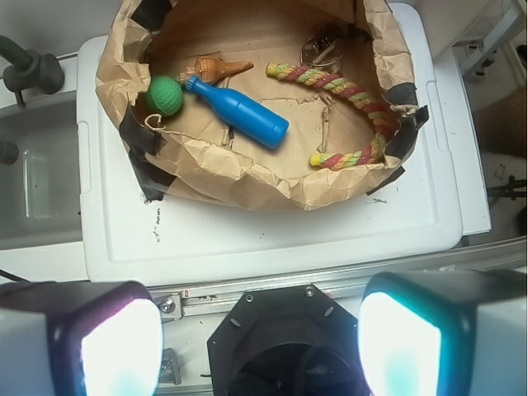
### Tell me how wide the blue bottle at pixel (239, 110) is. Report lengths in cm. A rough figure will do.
The blue bottle at pixel (239, 110): about 3 cm.

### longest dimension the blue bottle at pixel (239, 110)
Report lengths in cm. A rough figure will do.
Approximately 11 cm.

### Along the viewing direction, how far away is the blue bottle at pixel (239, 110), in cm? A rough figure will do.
28 cm from the camera.

